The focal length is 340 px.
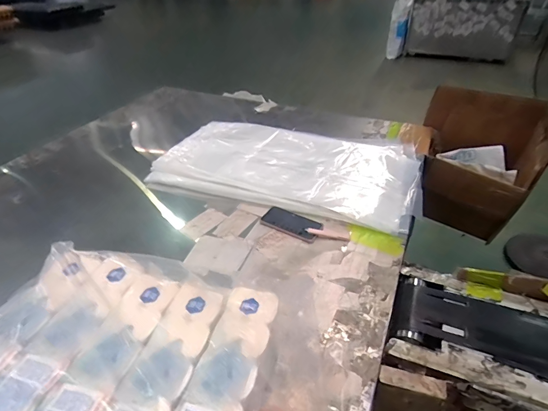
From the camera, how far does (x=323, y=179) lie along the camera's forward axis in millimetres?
1080

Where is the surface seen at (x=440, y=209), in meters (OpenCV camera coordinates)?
(0.645, 0.017, 1.323)

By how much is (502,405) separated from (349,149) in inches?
33.62

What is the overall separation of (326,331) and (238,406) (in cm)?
27.7

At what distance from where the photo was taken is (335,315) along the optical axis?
2.356ft

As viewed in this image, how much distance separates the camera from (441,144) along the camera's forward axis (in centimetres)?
135.5

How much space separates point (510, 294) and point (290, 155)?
729mm

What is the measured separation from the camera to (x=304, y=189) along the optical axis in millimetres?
1044

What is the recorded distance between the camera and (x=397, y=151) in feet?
3.987

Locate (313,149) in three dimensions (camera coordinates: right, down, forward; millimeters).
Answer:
(140, -197, 1206)

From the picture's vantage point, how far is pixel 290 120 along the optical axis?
1465 millimetres

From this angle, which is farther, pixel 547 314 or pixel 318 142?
pixel 318 142

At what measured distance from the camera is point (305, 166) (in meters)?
1.144

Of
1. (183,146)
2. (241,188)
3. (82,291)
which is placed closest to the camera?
(82,291)

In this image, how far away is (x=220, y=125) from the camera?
1.378 metres

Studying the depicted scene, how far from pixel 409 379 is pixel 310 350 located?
183 millimetres

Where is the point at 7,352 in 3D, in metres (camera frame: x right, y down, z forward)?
(-0.412, 0.228, 0.530)

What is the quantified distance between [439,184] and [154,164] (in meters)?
1.025

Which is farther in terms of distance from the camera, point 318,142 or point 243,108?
point 243,108

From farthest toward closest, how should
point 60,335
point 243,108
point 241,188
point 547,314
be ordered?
point 243,108, point 241,188, point 547,314, point 60,335

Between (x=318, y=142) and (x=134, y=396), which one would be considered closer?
(x=134, y=396)

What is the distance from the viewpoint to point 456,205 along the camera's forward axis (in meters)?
1.282

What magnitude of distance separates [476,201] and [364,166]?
0.453m
